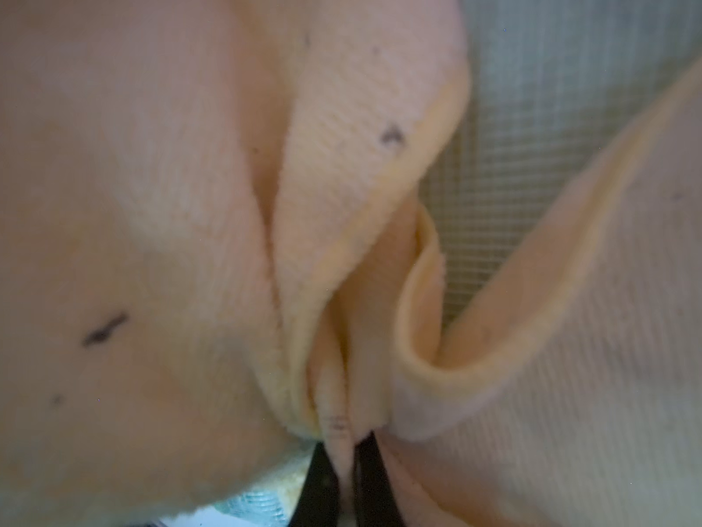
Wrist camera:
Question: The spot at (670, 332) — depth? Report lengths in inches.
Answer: around 2.2 in

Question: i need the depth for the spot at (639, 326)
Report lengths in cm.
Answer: around 5.9 cm

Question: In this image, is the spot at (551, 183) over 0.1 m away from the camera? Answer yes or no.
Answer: no

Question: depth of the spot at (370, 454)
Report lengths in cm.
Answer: around 7.9 cm

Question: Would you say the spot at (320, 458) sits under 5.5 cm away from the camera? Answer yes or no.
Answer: no

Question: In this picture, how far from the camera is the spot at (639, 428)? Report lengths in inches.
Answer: around 2.6 in

